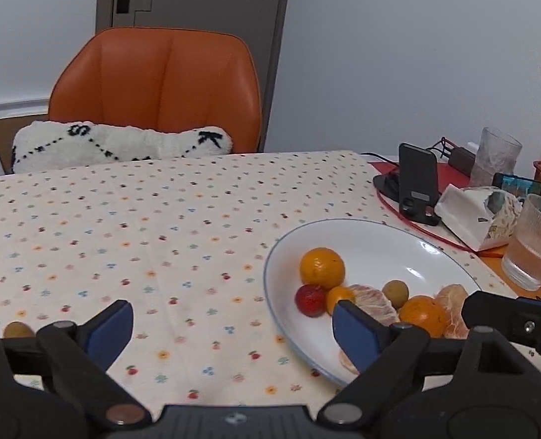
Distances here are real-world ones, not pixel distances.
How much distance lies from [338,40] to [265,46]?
48.8 centimetres

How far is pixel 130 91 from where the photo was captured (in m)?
0.75

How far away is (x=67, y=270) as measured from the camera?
0.29 meters

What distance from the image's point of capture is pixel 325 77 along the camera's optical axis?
144.6cm

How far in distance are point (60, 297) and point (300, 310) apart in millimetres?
195

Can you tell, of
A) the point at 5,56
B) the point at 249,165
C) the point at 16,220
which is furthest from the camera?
the point at 5,56

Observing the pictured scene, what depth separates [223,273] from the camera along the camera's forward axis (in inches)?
12.87

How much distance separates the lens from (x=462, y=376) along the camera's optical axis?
70mm

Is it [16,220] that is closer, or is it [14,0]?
[16,220]

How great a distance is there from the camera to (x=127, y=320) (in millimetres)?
125

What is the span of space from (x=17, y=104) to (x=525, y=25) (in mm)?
1844

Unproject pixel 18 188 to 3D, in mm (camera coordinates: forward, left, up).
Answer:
(379, 308, 39)

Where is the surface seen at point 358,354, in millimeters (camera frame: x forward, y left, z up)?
(117, -30, -45)

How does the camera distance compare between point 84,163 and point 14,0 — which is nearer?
point 84,163

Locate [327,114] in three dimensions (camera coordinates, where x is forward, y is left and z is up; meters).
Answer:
(1.463, -0.237, 0.427)

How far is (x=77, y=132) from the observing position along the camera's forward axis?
0.66m

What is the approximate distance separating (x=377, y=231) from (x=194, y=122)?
1.755ft

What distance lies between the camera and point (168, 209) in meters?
0.40

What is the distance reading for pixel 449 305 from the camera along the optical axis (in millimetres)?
286

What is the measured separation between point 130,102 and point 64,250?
54.6 cm

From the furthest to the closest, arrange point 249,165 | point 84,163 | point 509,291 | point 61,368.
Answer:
point 84,163
point 249,165
point 509,291
point 61,368

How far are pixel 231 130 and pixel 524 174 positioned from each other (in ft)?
2.35

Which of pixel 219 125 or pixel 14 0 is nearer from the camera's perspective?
pixel 219 125
